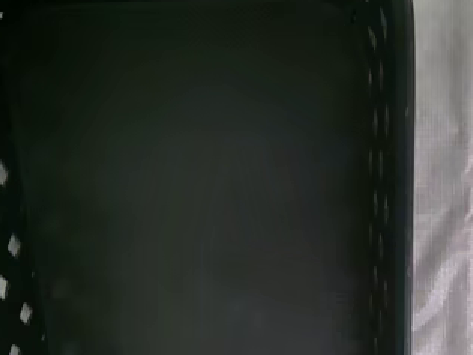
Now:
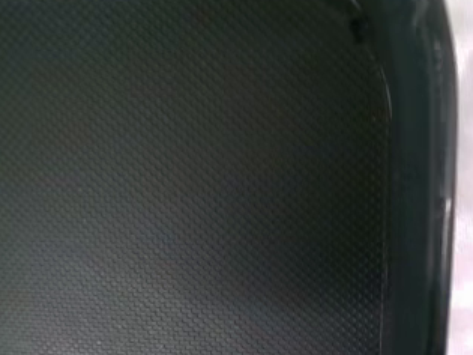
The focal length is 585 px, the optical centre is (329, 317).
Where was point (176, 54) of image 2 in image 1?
out of view
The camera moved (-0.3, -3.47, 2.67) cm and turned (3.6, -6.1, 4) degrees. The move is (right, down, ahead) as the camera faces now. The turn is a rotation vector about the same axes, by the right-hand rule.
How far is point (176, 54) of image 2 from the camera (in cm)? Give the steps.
In image 1: out of view, so can't triangulate
Depth by eye ≈ 13.8 cm
